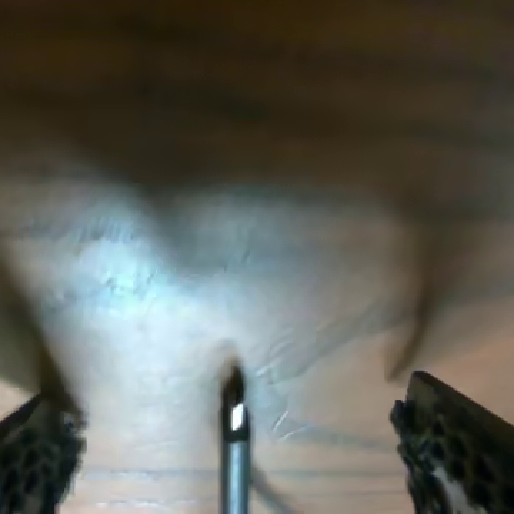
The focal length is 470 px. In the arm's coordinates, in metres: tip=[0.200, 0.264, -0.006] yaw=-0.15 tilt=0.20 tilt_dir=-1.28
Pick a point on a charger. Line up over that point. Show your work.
Charger: pixel (234, 434)
Spot straight below the gripper: (216, 391)
Offset right in the image ≈ 0.005 m
Offset up in the image ≈ -0.013 m
Image right, in the arm's axes = (cos(yaw), sin(yaw)) = (cos(-0.15), sin(-0.15)) = (0.989, -0.149)
Image up, in the arm's axes = (-sin(yaw), cos(yaw)) = (0.149, 0.989)
Move = offset right × image right + offset up × image up = 0.005 × (0.989, -0.149) + (-0.013) × (0.149, 0.989) = (0.003, -0.014) m
New position = tip + move = (0.200, 0.264) + (0.003, -0.014) = (0.203, 0.250) m
Length of the move = √(0.003² + (-0.014)²) = 0.014 m
Lined up before moving (within 0.02 m)? 0.014 < 0.02, so yes
